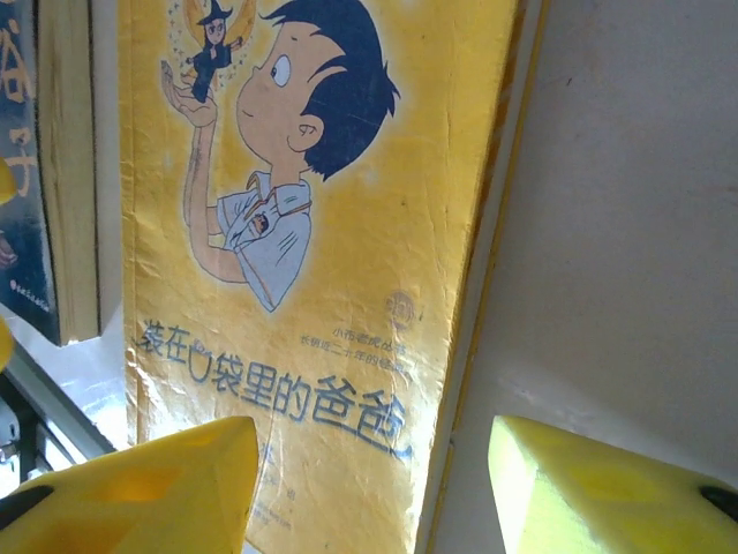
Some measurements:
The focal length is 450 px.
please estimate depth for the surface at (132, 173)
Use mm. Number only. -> 165
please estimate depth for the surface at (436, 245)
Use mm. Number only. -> 98
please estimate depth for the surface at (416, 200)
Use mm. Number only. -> 99
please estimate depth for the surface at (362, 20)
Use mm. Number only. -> 100
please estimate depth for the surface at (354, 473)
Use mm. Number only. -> 128
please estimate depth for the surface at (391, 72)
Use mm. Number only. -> 98
